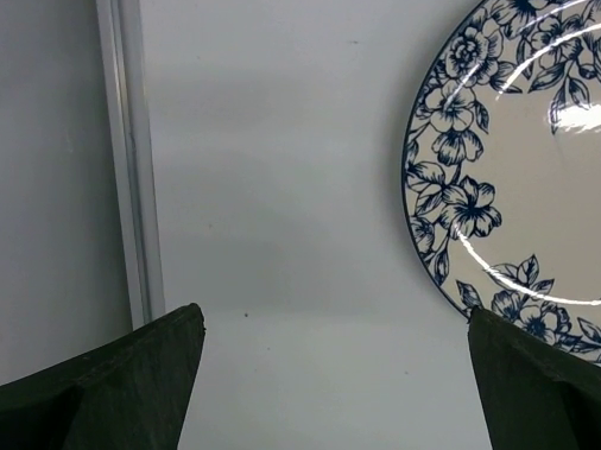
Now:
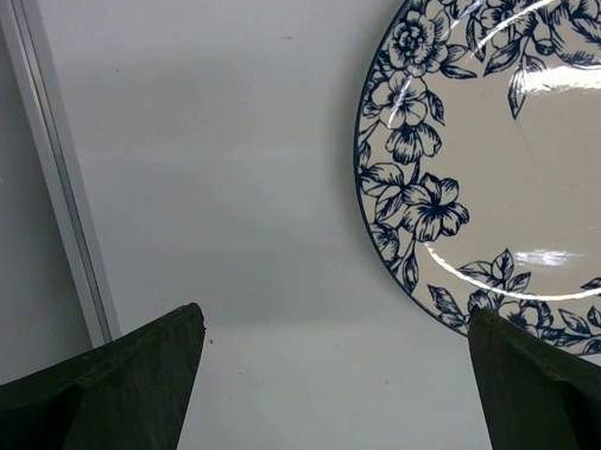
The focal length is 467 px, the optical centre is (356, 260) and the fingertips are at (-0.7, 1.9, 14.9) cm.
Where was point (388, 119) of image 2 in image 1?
[438, 122]
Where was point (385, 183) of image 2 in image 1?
[427, 181]
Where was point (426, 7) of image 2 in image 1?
[484, 25]
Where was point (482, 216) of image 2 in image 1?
[514, 221]
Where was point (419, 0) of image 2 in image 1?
[478, 18]
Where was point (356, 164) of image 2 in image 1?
[404, 159]
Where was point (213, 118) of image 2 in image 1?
[277, 110]
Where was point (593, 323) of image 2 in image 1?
out of view
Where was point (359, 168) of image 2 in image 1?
[406, 163]
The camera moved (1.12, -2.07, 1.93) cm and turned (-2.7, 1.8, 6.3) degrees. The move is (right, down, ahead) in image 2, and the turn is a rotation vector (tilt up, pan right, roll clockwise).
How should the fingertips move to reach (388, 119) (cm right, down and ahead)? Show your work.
Match in image 1: (438, 122)
Lens distortion: small
Corrected for the turn = (438, 122) rotated by (2.7, -1.8, -6.3) degrees = (407, 91)
Shift in y = 91 − 119 = -28 px
Pixels from centre = 91 − 260 = -169 px
Depth = (focal length × move down − pixels from centre × move ahead) ÷ shift = (467 × (-2.07) − (-169) × 1.93) ÷ (-28) = (-966.69 − (-326.17)) ÷ (-28) = -640.52 ÷ (-28) = 22.9 cm
Right of the camera = (x − centre x) × depth ÷ focal length = (388 − 356) × 22.9 ÷ 467 = 1.6 cm
Down from the camera = (y − centre y) × depth ÷ focal length = (119 − 260) × 22.9 ÷ 467 = -6.9 cm
Offset = (right, down, depth) − fingertips = (1.6, -6.9, 22.9) − (-0.7, 1.9, 14.9) = (2.3, -8.8, 8.0) cm
Between the fingers? no
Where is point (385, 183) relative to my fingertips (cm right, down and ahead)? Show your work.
Match in image 1: (427, 181)
Lens distortion: small
Corrected for the turn = (427, 181) rotated by (2.7, -1.8, -6.3) degrees = (402, 152)
Shift in y = 152 − 183 = -31 px
Pixels from centre = 152 − 260 = -108 px
Depth = (focal length × move down − pixels from centre × move ahead) ÷ shift = (467 × (-2.07) − (-108) × 1.93) ÷ (-31) = (-966.69 − (-208.44)) ÷ (-31) = -758.25 ÷ (-31) = 24.5 cm
Right of the camera = (x − centre x) × depth ÷ focal length = (385 − 356) × 24.5 ÷ 467 = 1.5 cm
Down from the camera = (y − centre y) × depth ÷ focal length = (183 − 260) × 24.5 ÷ 467 = -4.0 cm
Offset = (right, down, depth) − fingertips = (1.5, -4.0, 24.5) − (-0.7, 1.9, 14.9) = (2.2, -5.9, 9.6) cm
Between the fingers? no
